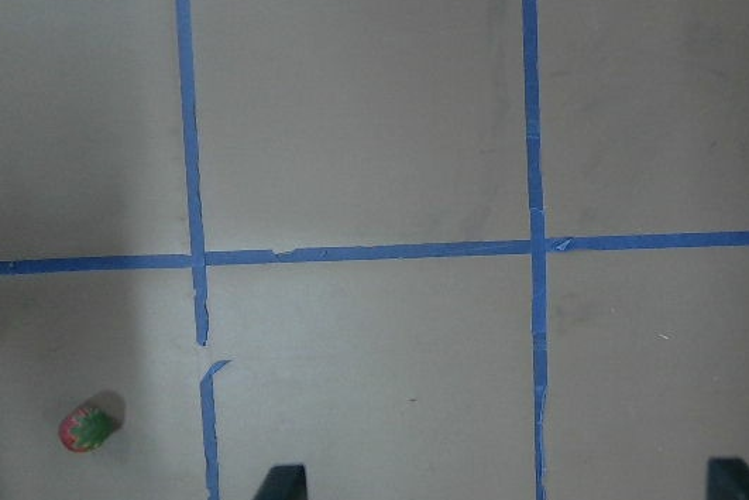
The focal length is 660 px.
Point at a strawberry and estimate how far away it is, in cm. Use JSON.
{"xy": [86, 428], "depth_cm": 46.7}
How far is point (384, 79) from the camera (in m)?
0.459
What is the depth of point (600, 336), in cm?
46.8
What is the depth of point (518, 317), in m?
0.469
